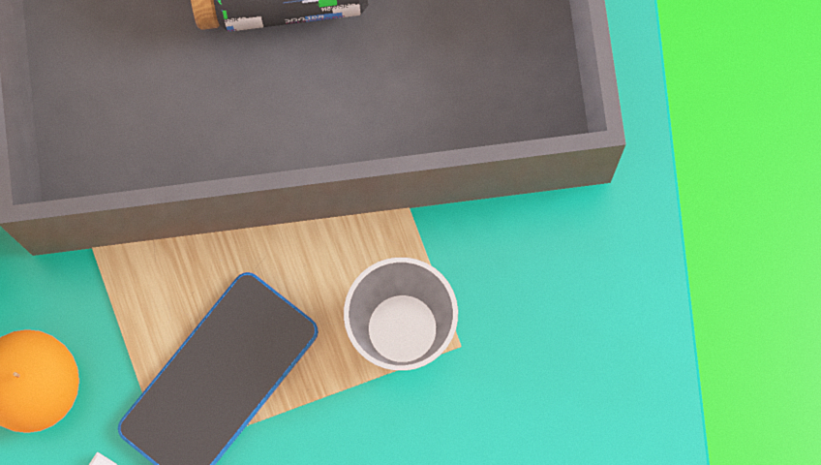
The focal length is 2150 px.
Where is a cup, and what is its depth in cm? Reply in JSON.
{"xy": [401, 314], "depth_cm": 145.6}
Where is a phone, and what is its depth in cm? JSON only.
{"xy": [219, 376], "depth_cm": 144.6}
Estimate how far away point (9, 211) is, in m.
1.356
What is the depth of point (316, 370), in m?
1.454
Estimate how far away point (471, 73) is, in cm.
148.9
